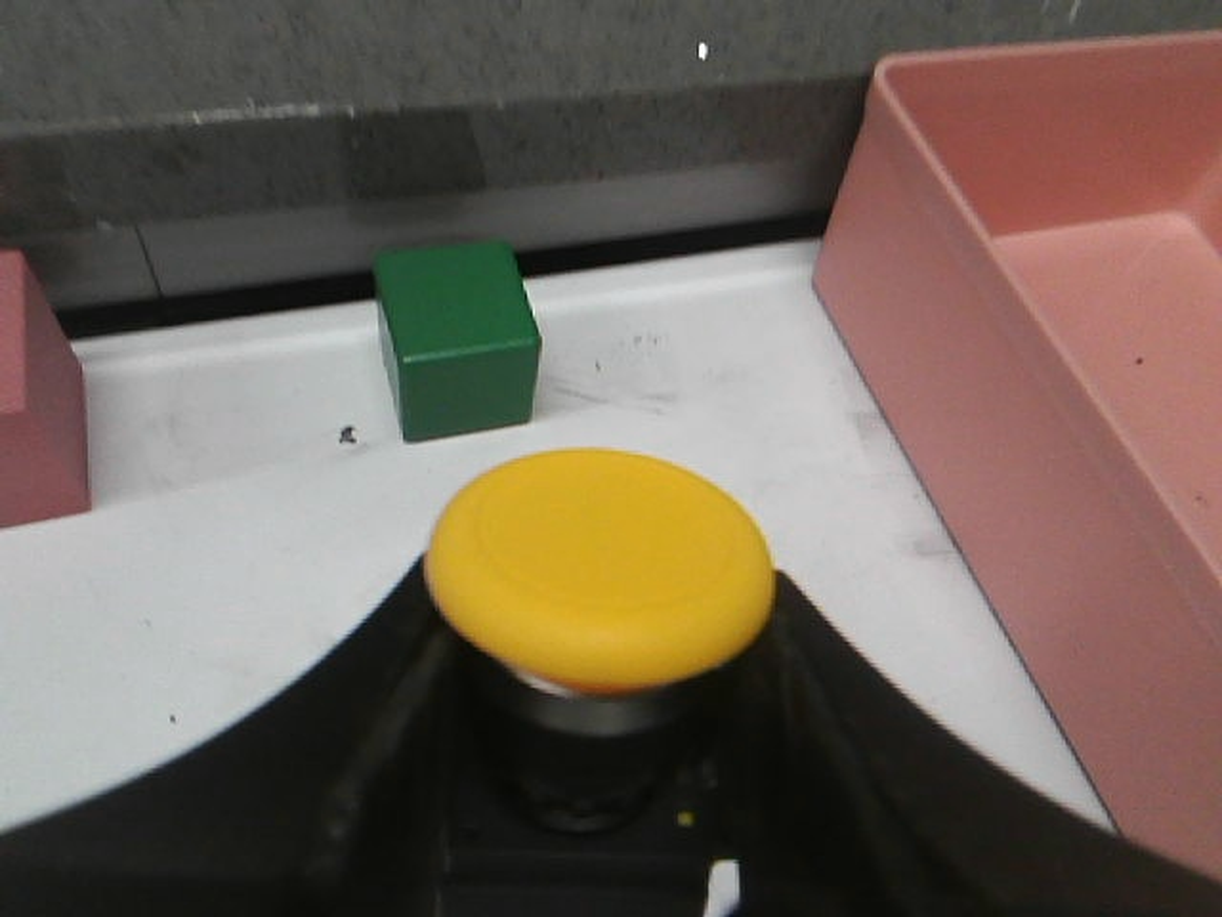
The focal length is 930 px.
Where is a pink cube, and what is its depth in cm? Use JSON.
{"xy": [44, 467], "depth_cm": 28.3}
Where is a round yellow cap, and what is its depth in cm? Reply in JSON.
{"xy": [600, 572], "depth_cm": 10.0}
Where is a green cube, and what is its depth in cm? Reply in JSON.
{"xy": [461, 333], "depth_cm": 31.1}
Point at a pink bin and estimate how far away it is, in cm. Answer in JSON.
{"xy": [1016, 386], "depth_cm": 29.3}
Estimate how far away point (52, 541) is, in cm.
30.2
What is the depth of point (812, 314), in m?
0.404
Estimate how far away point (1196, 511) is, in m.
0.373
